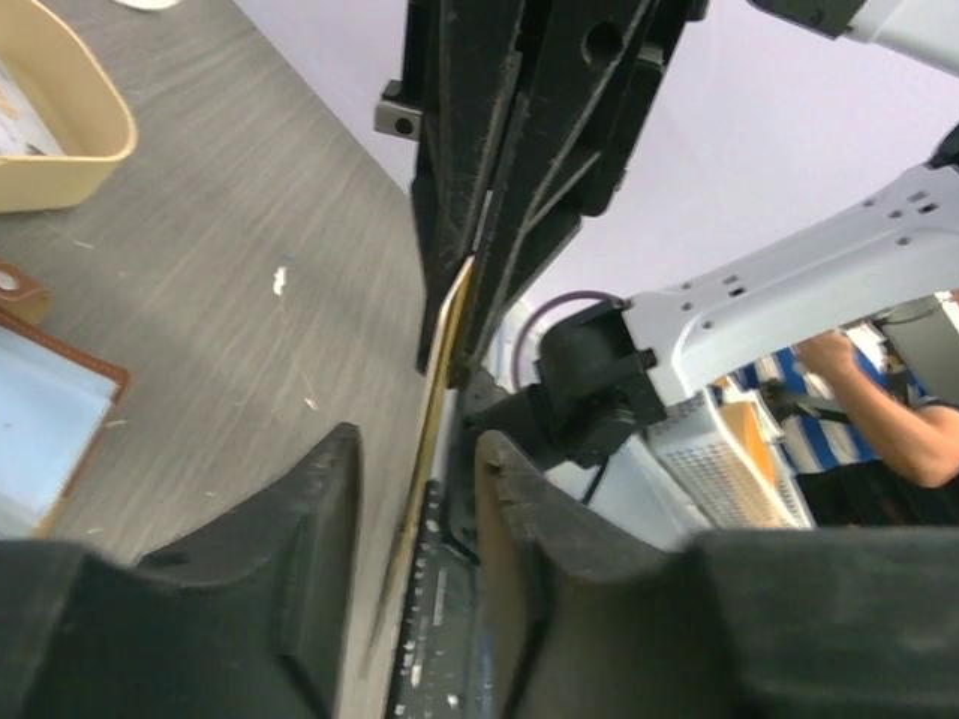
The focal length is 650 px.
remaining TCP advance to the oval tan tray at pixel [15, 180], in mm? 138 mm or so.
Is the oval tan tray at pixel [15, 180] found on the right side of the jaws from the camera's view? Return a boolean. false
